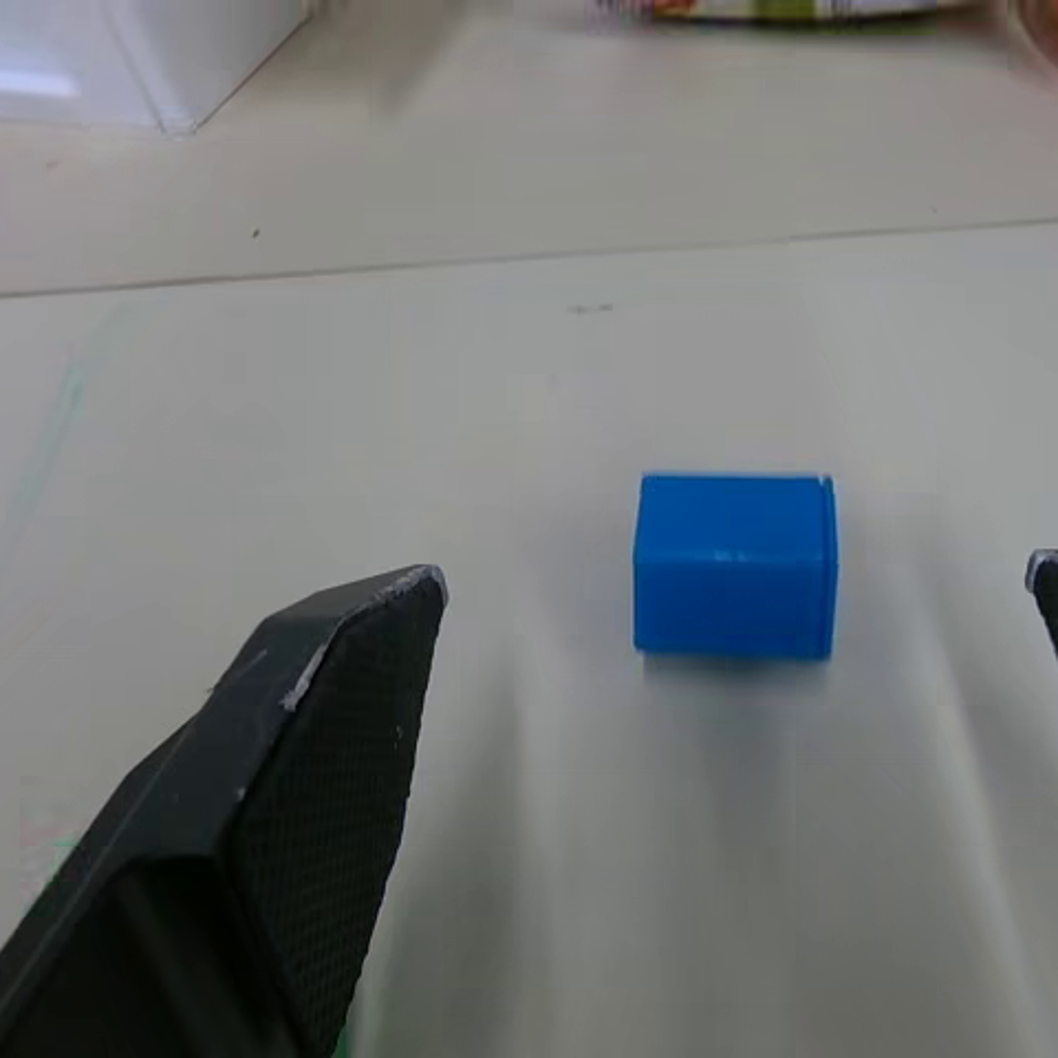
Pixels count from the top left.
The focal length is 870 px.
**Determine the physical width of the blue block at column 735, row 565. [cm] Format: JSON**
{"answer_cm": 3.0}

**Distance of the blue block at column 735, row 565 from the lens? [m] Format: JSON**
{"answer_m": 0.128}

